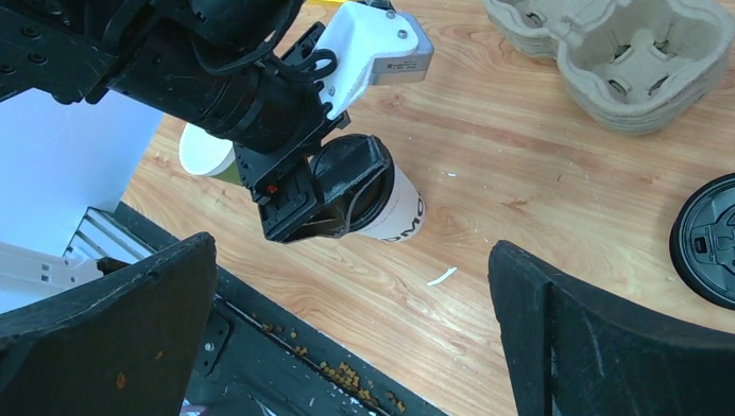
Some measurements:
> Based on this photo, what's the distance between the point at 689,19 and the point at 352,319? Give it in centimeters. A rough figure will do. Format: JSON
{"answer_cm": 40}
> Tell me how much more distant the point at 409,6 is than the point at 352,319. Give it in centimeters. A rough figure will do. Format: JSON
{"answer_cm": 8}
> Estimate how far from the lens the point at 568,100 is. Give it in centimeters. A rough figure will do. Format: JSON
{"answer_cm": 44}
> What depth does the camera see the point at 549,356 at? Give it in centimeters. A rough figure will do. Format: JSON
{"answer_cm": 10}
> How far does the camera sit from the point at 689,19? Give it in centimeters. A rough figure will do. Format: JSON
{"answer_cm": 33}
